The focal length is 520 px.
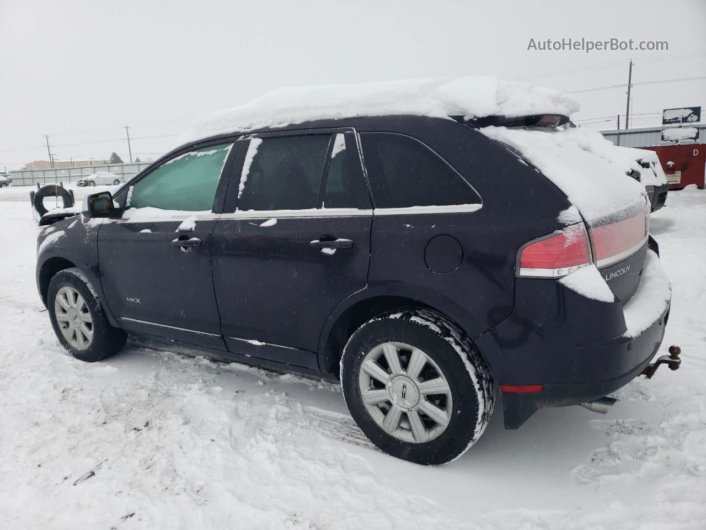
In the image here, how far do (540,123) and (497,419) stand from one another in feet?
5.86

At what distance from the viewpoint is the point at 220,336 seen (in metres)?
3.39

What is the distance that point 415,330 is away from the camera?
2.53 metres

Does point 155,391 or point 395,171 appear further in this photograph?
point 155,391

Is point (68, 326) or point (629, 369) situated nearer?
point (629, 369)

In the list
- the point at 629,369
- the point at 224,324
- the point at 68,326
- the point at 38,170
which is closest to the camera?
the point at 629,369

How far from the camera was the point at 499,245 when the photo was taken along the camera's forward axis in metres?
2.29

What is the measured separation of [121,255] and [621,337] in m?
3.31

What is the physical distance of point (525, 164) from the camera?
2348mm

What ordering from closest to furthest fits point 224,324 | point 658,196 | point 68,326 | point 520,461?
point 520,461 → point 224,324 → point 68,326 → point 658,196

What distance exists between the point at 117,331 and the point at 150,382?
2.27 ft

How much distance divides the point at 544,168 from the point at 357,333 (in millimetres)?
1238

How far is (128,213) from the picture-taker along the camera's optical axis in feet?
12.7

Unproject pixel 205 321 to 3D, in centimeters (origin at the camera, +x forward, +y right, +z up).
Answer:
(343, -98, -37)

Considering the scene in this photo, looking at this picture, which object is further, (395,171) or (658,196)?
(658,196)

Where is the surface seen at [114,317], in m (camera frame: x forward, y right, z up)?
(4.04, -1.87, -0.41)

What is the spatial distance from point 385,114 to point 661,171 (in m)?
8.03

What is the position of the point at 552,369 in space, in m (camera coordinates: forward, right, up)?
(2.29, 0.89, -0.46)

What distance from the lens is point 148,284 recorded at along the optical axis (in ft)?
12.1

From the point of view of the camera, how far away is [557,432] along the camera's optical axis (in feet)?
9.81

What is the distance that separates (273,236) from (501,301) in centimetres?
136

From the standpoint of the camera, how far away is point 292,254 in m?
2.93

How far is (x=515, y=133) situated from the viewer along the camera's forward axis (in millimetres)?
2512
